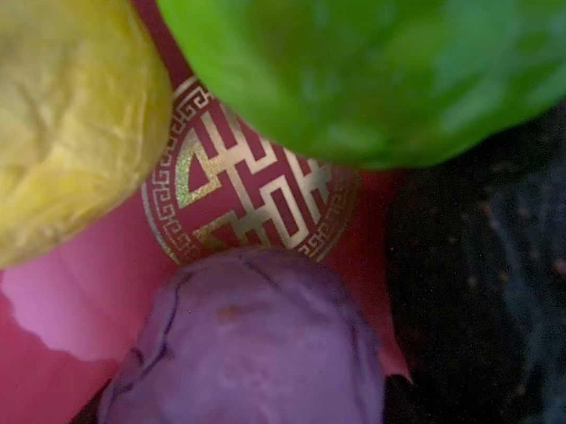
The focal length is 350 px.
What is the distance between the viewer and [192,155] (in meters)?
0.096

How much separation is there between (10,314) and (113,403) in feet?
0.169

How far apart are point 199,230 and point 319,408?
2.17 inches

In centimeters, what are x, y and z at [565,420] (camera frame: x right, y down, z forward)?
(4.5, 3.1, 6.3)

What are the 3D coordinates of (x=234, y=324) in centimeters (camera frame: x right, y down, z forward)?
(-0.9, 1.9, 6.5)

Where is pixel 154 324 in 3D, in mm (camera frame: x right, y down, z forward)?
(-26, 21, 71)

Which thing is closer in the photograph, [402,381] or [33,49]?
[33,49]

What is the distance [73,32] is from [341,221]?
83mm

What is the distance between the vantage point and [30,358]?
98 millimetres

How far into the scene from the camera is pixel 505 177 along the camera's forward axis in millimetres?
70

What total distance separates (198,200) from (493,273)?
7.1 cm

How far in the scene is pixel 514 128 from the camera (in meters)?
0.075

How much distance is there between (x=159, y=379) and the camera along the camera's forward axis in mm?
64

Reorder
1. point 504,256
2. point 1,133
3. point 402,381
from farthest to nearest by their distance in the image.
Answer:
point 402,381, point 504,256, point 1,133

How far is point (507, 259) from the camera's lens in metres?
0.067

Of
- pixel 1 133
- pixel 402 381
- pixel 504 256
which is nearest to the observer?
pixel 1 133

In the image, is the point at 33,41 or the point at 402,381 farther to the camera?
the point at 402,381

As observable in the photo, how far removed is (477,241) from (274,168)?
54 millimetres

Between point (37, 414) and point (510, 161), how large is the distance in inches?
5.35

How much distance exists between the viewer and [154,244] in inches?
3.88

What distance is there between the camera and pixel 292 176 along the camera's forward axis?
0.104 m

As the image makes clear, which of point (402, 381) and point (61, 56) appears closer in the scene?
point (61, 56)

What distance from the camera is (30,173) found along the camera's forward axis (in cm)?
4.9
